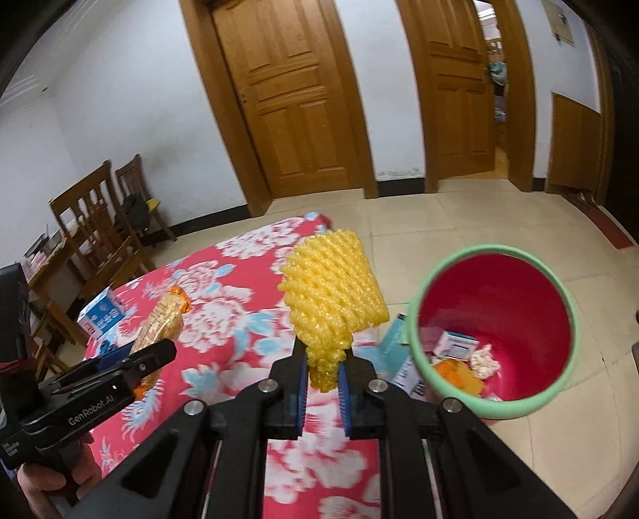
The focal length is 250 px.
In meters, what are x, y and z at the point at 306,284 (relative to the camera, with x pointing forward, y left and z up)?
(0.117, 0.007, -0.004)

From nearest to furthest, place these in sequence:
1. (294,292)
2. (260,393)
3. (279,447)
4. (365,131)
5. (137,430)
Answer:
(260,393)
(294,292)
(279,447)
(137,430)
(365,131)

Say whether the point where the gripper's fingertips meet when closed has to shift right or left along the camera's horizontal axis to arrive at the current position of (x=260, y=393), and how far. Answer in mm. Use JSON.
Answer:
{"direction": "left", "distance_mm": 21}

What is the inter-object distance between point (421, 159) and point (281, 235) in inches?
56.47

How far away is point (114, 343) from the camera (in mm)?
329

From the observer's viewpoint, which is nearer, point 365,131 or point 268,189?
point 365,131

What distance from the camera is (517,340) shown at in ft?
1.105

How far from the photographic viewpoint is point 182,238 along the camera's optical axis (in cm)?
202.3

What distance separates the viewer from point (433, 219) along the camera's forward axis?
1330mm

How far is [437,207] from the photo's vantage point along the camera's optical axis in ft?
4.652

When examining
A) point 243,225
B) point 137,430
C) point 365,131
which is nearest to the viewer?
point 137,430

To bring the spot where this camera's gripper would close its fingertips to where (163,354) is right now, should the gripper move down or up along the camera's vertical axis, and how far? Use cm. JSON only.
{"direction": "down", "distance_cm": 2.1}

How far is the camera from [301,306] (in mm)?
113

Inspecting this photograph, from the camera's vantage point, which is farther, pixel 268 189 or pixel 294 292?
pixel 268 189

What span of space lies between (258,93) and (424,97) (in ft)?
3.861

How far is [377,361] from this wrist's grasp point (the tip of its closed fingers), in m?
0.114

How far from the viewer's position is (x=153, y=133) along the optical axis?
138.1 centimetres

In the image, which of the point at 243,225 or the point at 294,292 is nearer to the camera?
the point at 294,292

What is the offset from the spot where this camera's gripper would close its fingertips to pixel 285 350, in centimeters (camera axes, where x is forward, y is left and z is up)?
(12.7, 3.9, -4.3)

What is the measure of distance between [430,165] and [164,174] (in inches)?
82.07

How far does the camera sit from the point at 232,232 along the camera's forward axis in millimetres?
1803

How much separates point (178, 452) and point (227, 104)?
1.927 metres

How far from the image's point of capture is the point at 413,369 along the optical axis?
0.476 m

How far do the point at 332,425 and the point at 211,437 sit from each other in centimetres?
15.3

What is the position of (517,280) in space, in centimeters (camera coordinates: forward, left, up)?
(29.5, -31.1, -0.5)

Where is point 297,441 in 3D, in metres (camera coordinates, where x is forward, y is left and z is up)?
(0.179, 0.020, -0.143)

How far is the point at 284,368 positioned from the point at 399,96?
1637 millimetres
